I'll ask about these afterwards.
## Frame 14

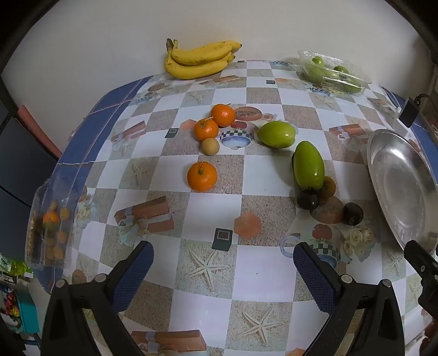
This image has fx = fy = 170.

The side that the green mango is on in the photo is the right.
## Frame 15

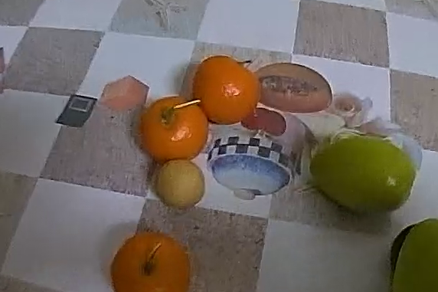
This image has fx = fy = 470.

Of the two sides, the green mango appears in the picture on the right.
